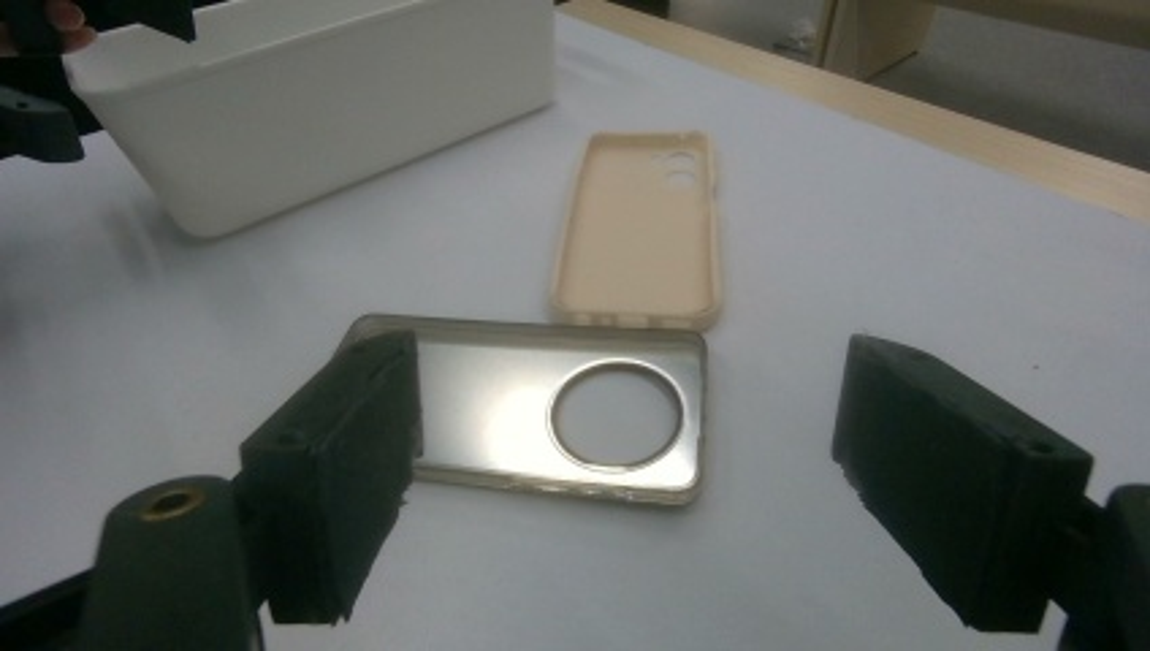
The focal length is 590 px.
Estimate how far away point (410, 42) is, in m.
0.342
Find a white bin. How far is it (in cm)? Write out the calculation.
Position in the image: (321, 88)
Endpoints: (119, 145), (551, 37)
Size in pixels = sqrt((551 - 119)**2 + (145 - 37)**2) = 445 px
Real size ~ 25.7 cm
Depth = focal length * real size / size in pixels = 590 * 25.7 / 445 = 34.1 cm
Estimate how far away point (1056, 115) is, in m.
1.673
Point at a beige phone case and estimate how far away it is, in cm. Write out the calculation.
Position in the image: (636, 264)
Endpoints: (565, 231), (717, 231)
Size in pixels = 717 - 565 = 152 px
Real size ~ 8.3 cm
Depth = focal length * real size / size in pixels = 590 * 8.3 / 152 = 32.2 cm
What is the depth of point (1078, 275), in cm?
28.1
